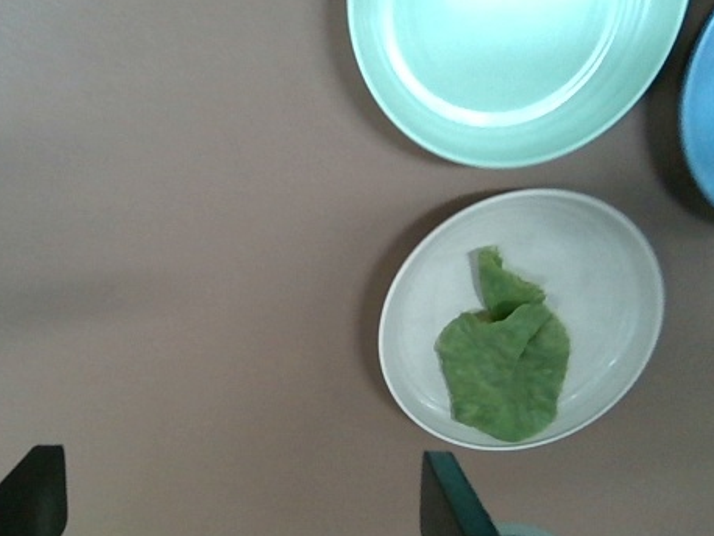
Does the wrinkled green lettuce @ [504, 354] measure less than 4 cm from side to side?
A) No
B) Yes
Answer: A)
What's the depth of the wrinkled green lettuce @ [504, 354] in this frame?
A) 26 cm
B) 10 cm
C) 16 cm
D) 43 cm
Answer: D)
